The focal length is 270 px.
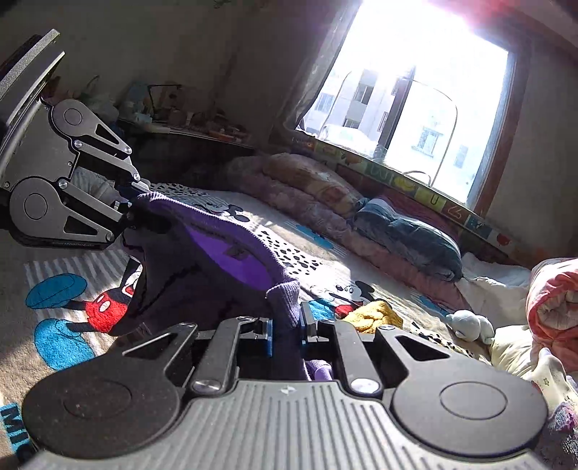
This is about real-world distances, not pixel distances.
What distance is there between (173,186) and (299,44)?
1450mm

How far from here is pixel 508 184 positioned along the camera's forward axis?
113.6 centimetres

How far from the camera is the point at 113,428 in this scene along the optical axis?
37mm

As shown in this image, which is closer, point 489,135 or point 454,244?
point 454,244

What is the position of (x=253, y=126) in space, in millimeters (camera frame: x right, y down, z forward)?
(-240, -880, 1871)

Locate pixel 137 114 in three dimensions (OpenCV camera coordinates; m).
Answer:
(-0.832, -0.731, 1.214)

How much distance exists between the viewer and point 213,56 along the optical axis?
1.734 m

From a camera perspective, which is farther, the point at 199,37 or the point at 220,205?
the point at 199,37

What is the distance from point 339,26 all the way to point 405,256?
1542 millimetres

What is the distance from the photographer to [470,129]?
1261 mm

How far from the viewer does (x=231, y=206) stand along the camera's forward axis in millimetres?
1052

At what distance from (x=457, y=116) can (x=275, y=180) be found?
3.988ft

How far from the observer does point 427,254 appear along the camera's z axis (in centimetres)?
104.1

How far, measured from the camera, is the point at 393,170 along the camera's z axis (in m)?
1.425

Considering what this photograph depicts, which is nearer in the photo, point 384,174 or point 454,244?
point 454,244

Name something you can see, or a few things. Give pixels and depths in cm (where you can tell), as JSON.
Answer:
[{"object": "cartoon-mouse bedspread", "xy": [65, 325], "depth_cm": 27.2}, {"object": "purple knit garment", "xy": [217, 253]}, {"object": "yellow cloth", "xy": [372, 315], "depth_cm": 40.8}]

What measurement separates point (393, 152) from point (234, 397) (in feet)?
5.746

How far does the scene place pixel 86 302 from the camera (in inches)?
13.02
